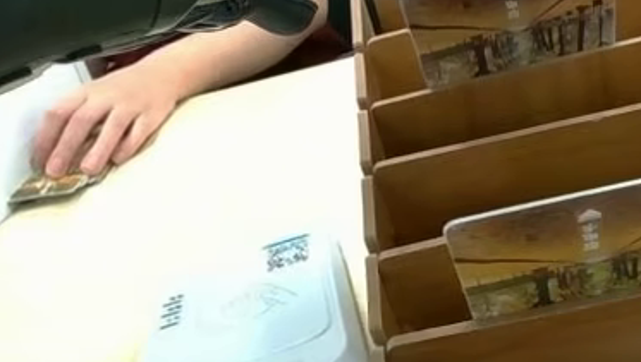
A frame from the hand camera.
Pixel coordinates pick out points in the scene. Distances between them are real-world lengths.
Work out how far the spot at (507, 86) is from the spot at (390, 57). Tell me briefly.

Roughly 3.7 centimeters.

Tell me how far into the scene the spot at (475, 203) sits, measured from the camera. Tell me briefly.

The depth is 17.3 centimeters.

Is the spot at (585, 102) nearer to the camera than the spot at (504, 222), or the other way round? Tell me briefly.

The spot at (504, 222) is closer to the camera.

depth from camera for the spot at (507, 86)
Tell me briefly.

17.9 centimeters or so.

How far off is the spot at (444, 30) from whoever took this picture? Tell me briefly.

The depth is 16.8 centimeters.

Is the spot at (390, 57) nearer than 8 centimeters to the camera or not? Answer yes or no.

no

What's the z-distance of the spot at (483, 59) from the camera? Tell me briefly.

That's 17.4 centimeters.

